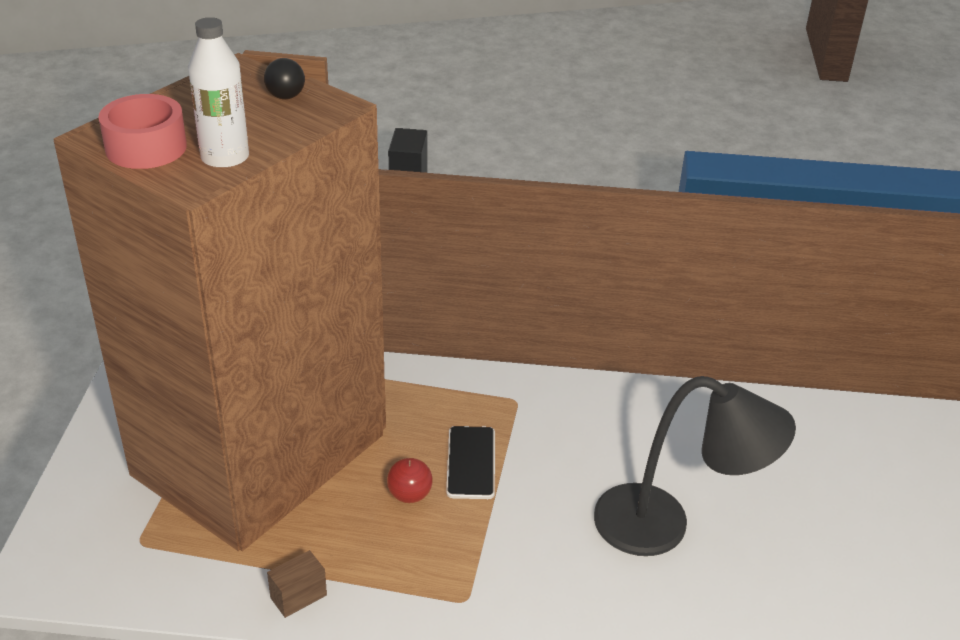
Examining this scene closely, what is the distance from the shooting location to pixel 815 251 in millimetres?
2183

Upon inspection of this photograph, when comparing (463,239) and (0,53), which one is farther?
(0,53)

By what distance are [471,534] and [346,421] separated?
0.257m

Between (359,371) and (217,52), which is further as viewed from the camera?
(359,371)

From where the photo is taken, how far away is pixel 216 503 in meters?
1.686

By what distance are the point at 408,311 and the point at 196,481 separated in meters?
0.765

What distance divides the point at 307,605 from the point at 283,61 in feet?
2.440

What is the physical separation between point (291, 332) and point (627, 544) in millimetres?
581

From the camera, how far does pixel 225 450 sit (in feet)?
5.229

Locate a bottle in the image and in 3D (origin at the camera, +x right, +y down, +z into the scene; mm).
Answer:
(217, 97), at (-304, -258, 1366)

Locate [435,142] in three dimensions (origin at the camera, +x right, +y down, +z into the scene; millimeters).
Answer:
(-152, -605, 4023)

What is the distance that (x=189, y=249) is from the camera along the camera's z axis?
1386mm

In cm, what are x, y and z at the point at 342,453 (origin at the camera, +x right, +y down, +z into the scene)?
(-21.4, 20.8, 183.7)

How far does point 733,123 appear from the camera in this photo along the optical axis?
13.730 feet

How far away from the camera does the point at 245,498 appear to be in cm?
167.2

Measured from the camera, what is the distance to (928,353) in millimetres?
2305

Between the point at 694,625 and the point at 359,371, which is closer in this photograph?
the point at 694,625

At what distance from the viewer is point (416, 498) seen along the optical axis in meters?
1.775
